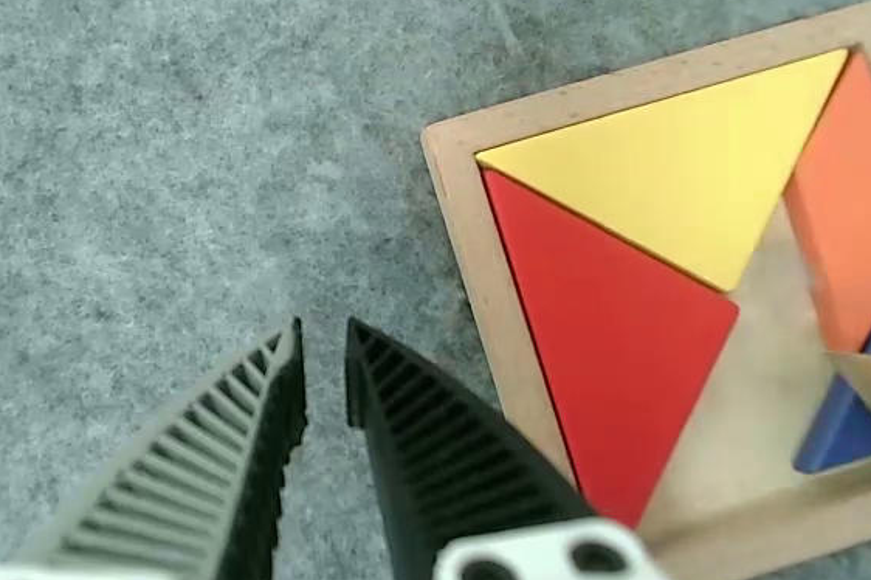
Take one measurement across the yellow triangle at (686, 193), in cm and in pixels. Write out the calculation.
Actual span ≈ 4.7 cm
Edge pixels: (660, 101), (713, 286)
Apparent span = √((713 − 660)² + (286 − 101)²) = 192 px
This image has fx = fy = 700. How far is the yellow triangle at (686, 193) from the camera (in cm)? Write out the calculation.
Distance = focal length × actual span ÷ apparent span = 700 × 4.7 ÷ 192 = 17.1 cm
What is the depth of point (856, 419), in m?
0.164
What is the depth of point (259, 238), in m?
0.172
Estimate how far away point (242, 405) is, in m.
0.104
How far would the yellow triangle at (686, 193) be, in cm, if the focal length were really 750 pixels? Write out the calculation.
Distance = focal length × actual span ÷ apparent span = 750 × 4.7 ÷ 192 = 18.4 cm
